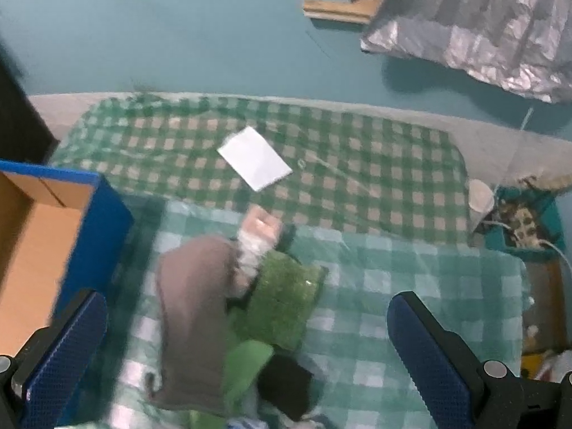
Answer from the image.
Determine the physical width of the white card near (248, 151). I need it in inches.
about 4.6 inches
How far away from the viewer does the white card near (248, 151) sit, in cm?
about 93.0 centimeters
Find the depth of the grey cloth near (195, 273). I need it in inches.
about 14.8 inches
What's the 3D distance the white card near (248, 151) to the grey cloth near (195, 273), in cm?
about 59.6 centimeters
